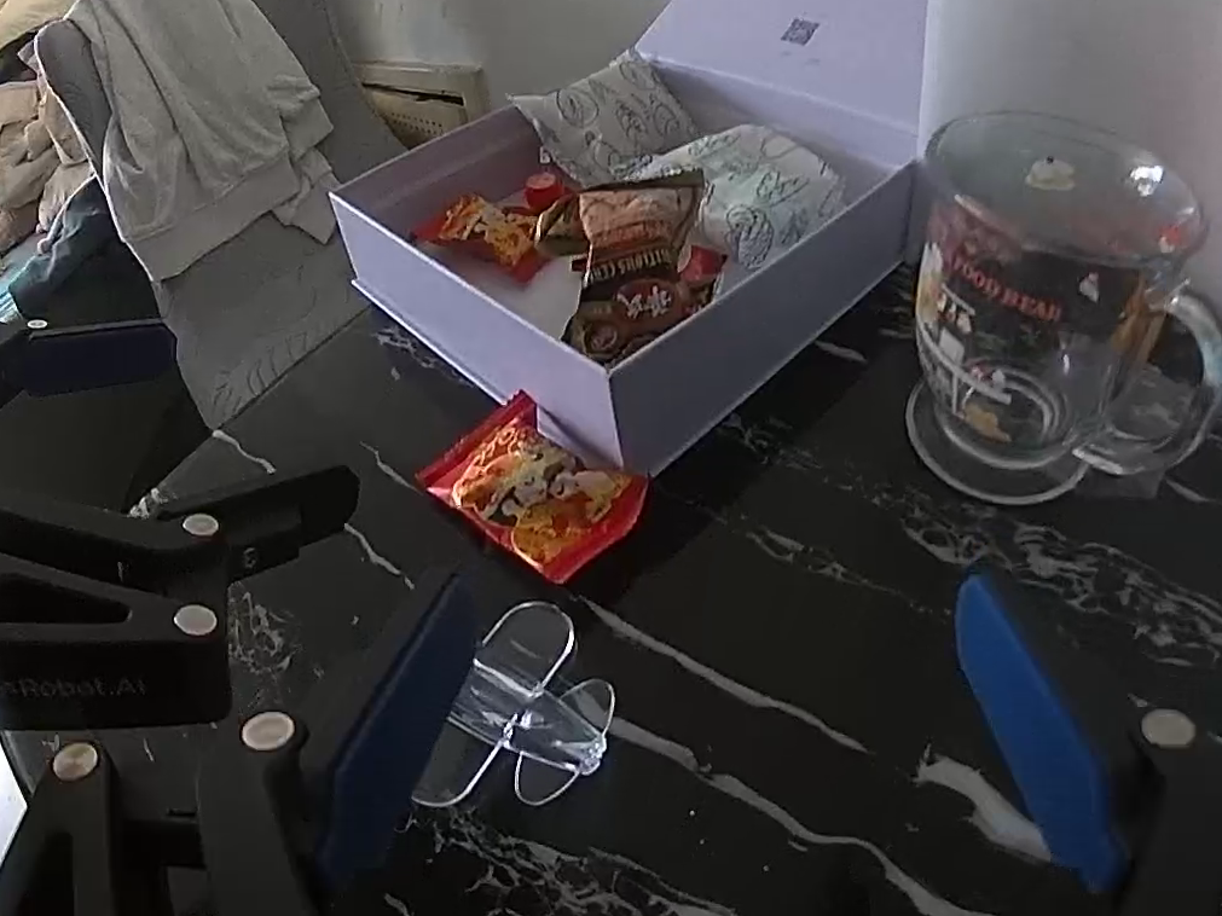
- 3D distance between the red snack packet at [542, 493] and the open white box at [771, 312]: 112 mm
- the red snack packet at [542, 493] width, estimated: 41 mm
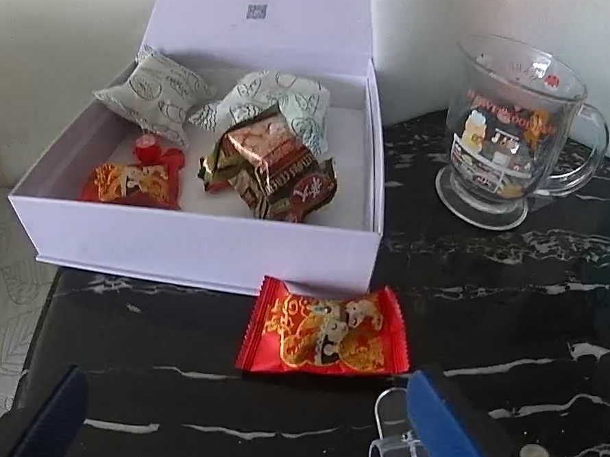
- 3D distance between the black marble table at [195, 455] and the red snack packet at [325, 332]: 89 mm
